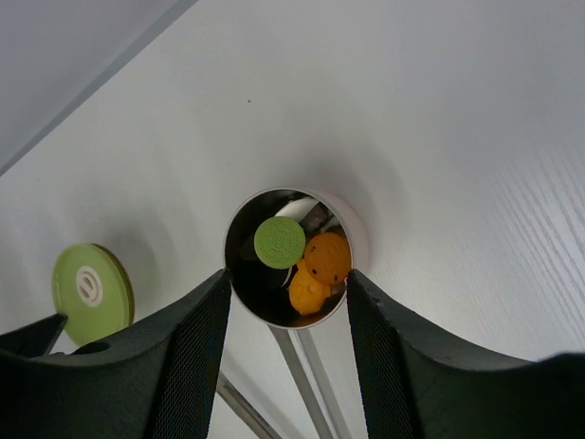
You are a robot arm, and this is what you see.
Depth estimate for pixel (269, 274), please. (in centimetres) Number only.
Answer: 33.2
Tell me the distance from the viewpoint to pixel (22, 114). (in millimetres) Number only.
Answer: 471
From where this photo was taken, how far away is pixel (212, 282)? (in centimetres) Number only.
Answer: 13.0
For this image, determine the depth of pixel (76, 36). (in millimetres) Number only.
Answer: 397
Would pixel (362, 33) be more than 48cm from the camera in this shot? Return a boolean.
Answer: False
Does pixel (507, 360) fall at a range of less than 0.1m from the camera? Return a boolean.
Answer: True
